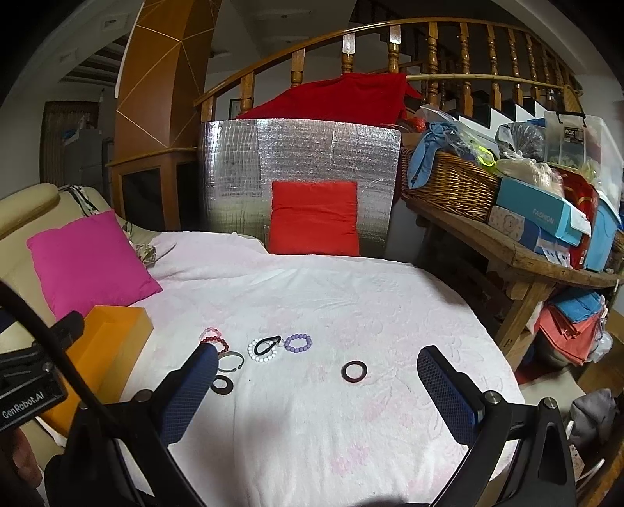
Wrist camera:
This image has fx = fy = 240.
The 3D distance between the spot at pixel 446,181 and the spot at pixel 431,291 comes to 387 millimeters.
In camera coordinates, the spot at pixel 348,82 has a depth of 845 millimeters.
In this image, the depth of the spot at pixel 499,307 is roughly 684 millimeters.
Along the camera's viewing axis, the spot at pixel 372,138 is 954 millimeters out.
